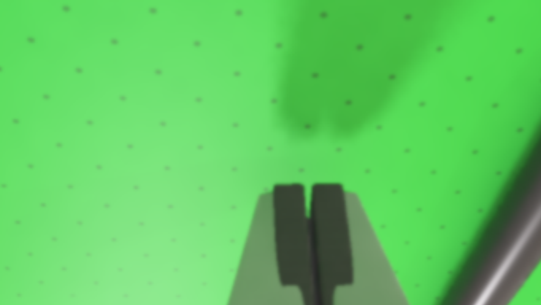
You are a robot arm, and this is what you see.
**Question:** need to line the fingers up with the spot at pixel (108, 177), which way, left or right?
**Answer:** left

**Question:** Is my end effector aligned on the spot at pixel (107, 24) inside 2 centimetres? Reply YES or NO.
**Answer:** NO.

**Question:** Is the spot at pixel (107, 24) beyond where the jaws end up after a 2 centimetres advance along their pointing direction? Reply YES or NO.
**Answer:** NO.

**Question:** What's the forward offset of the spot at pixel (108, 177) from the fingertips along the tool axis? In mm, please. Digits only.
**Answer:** 8

